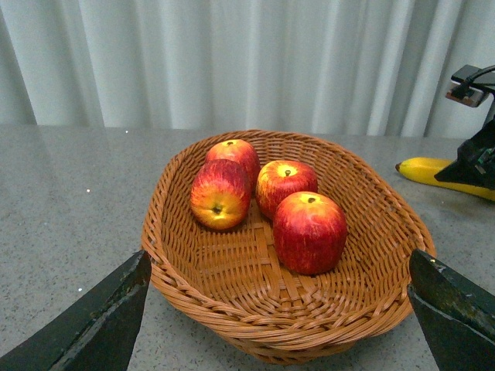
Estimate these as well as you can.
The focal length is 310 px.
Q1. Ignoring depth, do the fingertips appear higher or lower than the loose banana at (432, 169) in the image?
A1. lower

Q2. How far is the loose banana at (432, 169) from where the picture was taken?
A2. 45.5 centimeters

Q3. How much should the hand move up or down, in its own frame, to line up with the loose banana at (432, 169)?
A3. 13.2 centimeters down

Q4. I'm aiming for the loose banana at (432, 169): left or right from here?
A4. right

